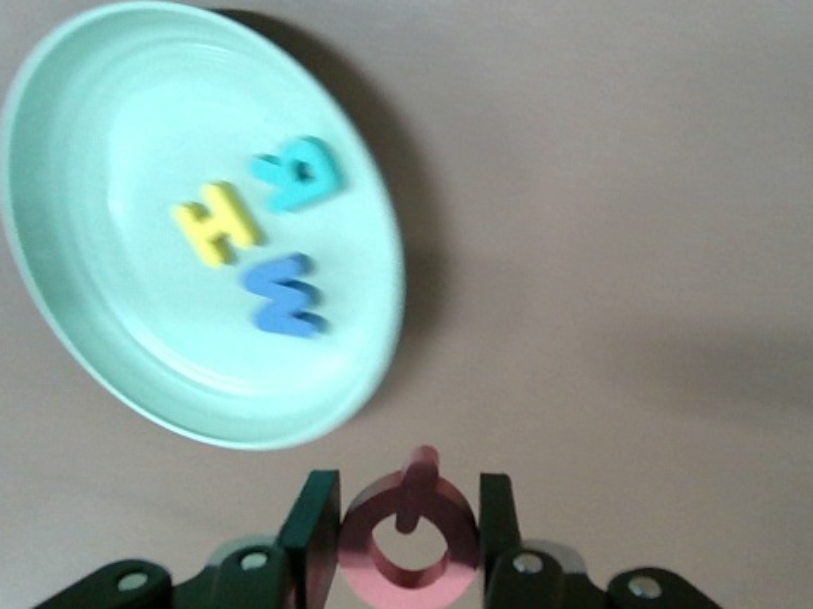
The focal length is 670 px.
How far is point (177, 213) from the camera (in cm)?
29.5
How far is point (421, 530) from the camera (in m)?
0.321
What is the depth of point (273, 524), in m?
0.370
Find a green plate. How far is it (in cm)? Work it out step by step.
Position in the image: (144, 103)
Edge pixels: (55, 30), (346, 418)
Apparent span = √((346 − 55)² + (418 − 30)²) = 485 px
Physical span ≈ 19.7 cm
Depth = focal length × physical span / apparent span = 670 × 19.7 / 485 = 27.2 cm
